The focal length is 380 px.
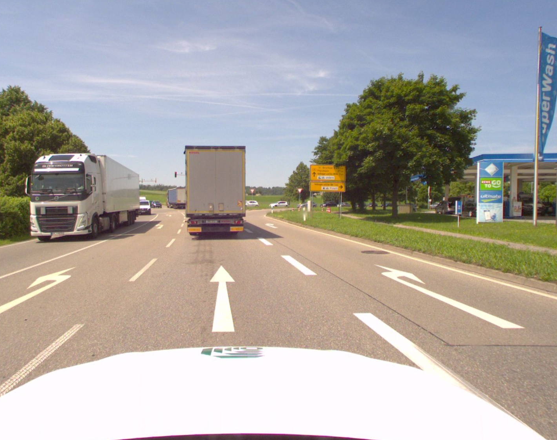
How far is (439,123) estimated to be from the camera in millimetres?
28396

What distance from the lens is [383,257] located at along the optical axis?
11198 mm

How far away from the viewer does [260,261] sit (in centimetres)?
1019

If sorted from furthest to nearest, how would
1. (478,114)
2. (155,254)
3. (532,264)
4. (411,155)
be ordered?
(478,114) > (411,155) > (155,254) > (532,264)

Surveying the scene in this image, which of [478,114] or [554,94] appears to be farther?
[478,114]

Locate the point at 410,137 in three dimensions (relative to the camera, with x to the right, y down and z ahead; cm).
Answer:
(893, -576, 2780)

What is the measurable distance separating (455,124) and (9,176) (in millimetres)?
35475

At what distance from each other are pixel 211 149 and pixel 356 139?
55.5ft

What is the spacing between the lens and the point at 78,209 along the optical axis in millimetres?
15442

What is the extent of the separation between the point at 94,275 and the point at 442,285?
700 centimetres

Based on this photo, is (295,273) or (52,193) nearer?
(295,273)

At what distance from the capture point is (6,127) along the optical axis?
29.8m

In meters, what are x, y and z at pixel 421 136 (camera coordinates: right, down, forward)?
(10.01, -5.99, 28.75)

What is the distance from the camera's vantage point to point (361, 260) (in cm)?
1055

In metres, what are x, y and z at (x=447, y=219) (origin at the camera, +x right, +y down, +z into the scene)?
(12.53, -0.11, 31.00)

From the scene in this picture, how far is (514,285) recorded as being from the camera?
7.56m

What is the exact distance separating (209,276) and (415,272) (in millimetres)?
4468

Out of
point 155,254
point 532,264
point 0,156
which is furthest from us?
point 0,156

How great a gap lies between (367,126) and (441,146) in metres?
7.18

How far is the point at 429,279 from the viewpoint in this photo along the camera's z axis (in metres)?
7.99

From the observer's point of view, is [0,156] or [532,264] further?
[0,156]

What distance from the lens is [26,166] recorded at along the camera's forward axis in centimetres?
3370

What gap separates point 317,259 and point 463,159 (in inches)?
851
